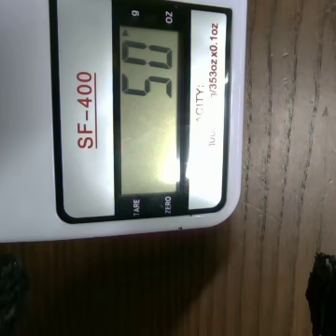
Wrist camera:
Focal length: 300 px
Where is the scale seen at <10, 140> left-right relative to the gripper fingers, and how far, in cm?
Left 4.5 cm
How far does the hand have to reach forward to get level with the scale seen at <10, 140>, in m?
0.010 m
